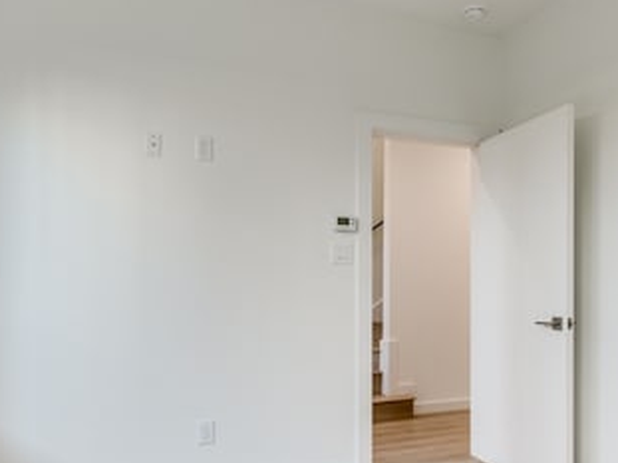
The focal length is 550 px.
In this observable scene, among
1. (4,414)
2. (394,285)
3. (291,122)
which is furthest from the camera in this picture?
(394,285)

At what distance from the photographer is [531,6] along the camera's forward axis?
127 inches

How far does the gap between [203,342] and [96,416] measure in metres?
0.60

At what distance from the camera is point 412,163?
195 inches

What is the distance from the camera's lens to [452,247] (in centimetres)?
499

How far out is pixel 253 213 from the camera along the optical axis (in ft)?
9.76

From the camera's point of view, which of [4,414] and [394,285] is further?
[394,285]

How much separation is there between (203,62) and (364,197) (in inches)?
43.2

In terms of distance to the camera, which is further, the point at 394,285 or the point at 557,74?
the point at 394,285

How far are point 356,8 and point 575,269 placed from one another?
190 cm

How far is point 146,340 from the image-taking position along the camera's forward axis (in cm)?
275

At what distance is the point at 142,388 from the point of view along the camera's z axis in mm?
2717

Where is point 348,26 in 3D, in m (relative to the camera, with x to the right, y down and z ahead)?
(0.24, -1.14, 3.26)

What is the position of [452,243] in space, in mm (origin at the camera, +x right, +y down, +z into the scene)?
(1329, 120, 4996)

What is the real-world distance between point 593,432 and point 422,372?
2098mm

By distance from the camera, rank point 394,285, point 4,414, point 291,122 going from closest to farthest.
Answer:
point 4,414
point 291,122
point 394,285

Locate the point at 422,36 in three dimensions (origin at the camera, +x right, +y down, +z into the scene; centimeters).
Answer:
(70, -115, 341)

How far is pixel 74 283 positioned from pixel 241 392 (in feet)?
3.19

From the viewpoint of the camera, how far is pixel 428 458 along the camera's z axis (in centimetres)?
344

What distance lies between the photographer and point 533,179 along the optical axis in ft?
9.73

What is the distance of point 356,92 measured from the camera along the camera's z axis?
127 inches

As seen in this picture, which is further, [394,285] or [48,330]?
[394,285]

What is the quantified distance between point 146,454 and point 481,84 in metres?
2.89
